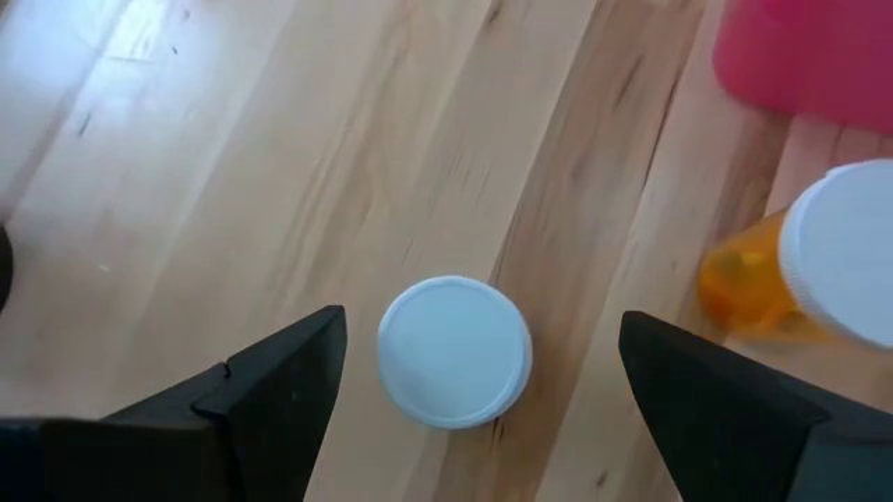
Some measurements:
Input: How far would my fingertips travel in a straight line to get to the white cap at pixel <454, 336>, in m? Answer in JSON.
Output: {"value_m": 0.010}
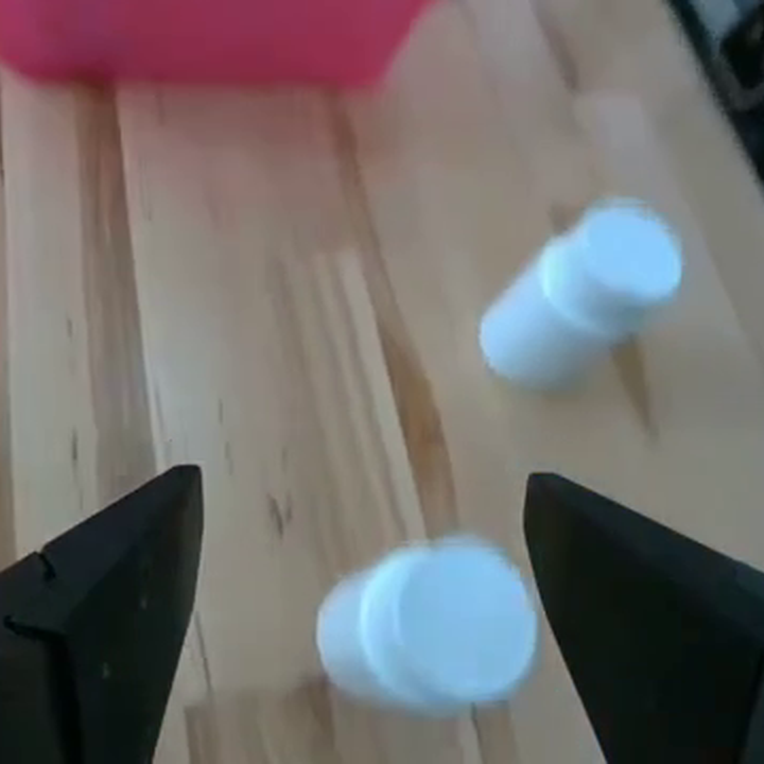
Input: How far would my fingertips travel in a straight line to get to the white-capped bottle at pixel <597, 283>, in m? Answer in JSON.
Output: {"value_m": 0.141}
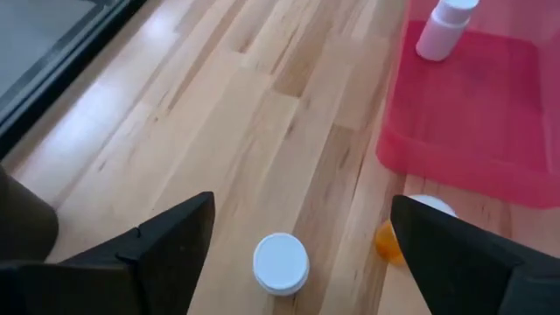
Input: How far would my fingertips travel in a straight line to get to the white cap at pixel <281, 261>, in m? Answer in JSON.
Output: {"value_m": 0.089}
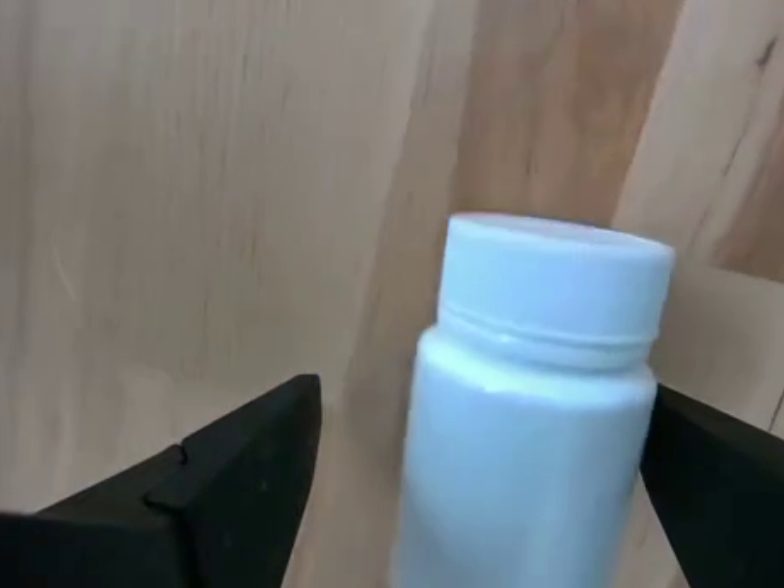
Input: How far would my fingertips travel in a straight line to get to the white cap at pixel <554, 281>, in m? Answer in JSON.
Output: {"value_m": 0.038}
